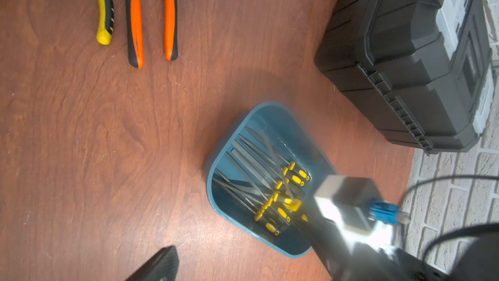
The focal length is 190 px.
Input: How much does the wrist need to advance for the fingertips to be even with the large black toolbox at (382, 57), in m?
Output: 0.244
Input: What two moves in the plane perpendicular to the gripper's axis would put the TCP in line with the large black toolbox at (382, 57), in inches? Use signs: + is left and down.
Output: [-6.8, -2.6]
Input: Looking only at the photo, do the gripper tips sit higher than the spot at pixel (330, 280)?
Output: yes
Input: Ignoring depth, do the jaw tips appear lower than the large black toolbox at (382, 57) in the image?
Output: yes
